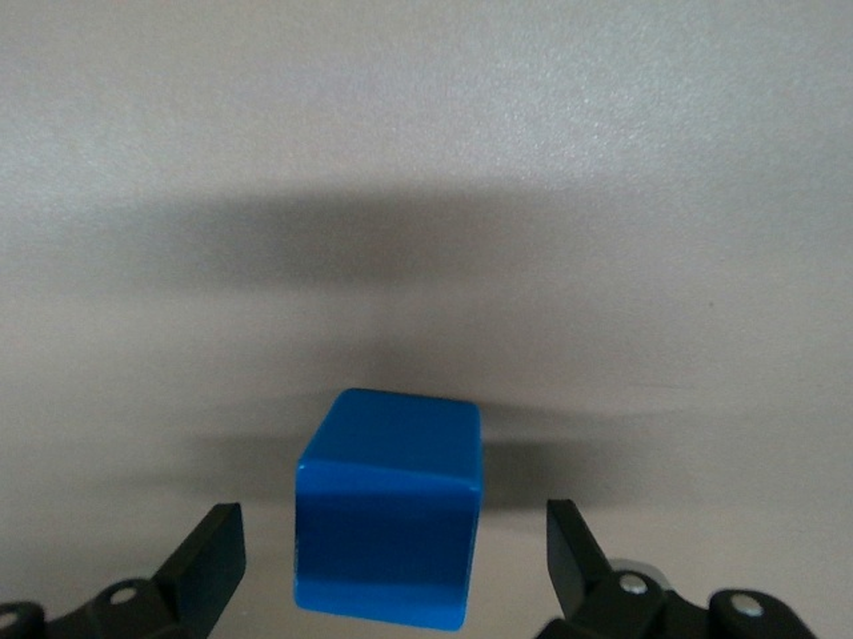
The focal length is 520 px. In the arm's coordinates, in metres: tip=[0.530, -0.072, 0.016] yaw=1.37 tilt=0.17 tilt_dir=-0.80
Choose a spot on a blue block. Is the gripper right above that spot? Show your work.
Blue block: pixel (389, 473)
Where the gripper would land: (395, 509)
Error right in the picture: about 0.003 m
Error up in the picture: about 0.027 m
Picture right, in the arm's axes = (cos(yaw), sin(yaw)) = (cos(1.37), sin(1.37)) = (0.199, 0.980)
Picture up, in the arm's axes = (-sin(yaw), cos(yaw)) = (-0.980, 0.199)
Move = error right * picture right + error up * picture up = 0.003 * (0.199, 0.980) + 0.027 * (-0.980, 0.199) = (-0.026, 0.008) m
Target = tip + move = (0.530, -0.072) + (-0.026, 0.008) = (0.504, -0.064) m
Length of the move = sqrt((-0.026)^2 + 0.008^2) = 0.027 m
Lined up (within 0.02 m)? 0.027 >= 0.02, so no
